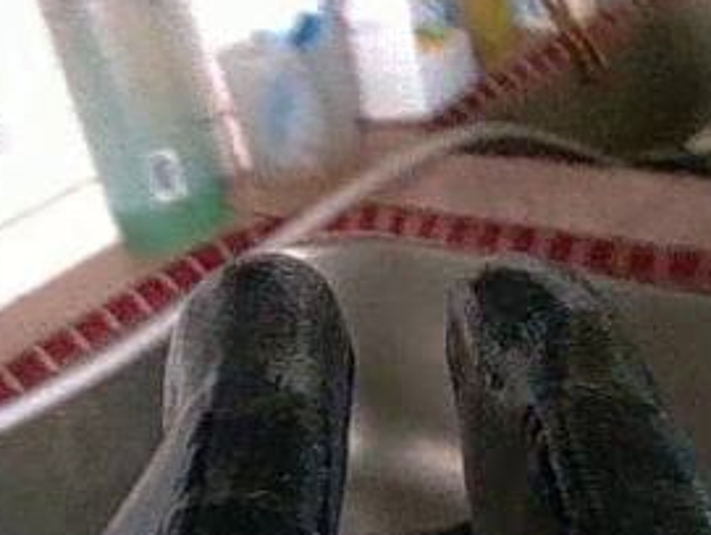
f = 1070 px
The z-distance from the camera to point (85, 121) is 53.9 cm.
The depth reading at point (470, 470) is 9.6 cm.
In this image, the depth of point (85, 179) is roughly 58.5 cm.
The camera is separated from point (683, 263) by 45.3 cm.
